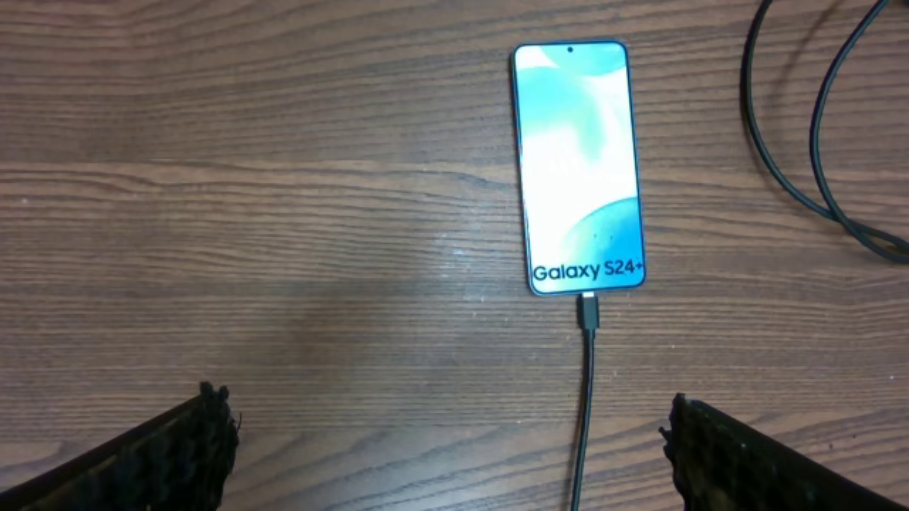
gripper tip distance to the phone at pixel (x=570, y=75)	25.5cm
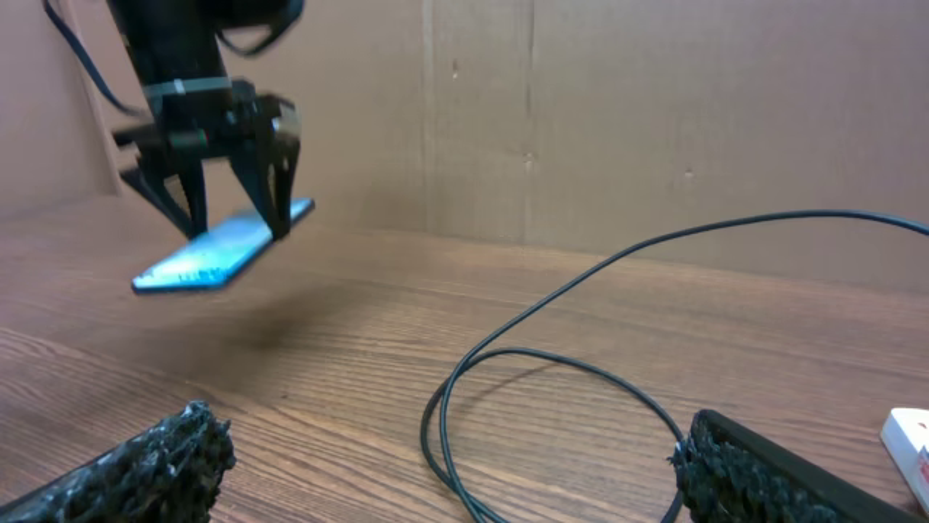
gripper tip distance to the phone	29.5cm
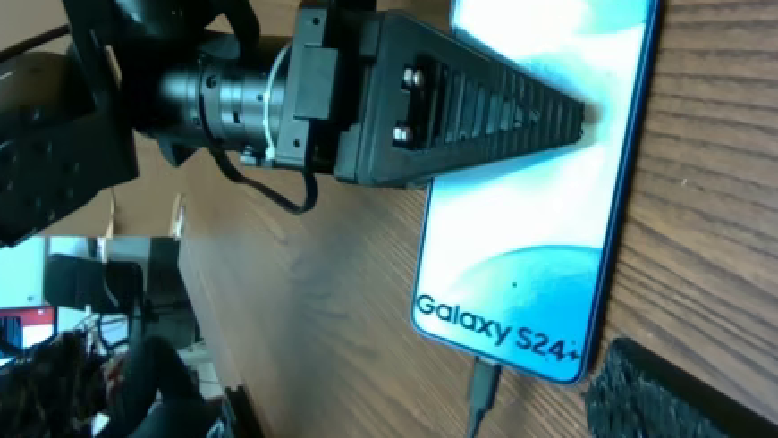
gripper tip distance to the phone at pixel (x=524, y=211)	16.1cm
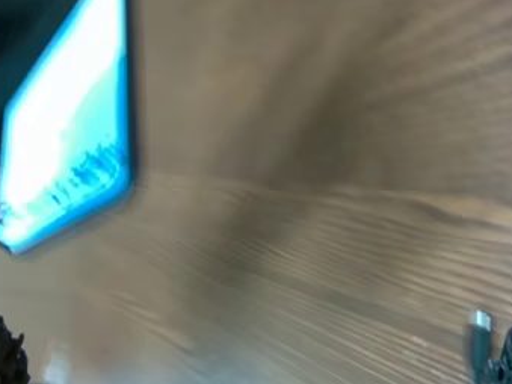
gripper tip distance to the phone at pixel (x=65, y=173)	10.4cm
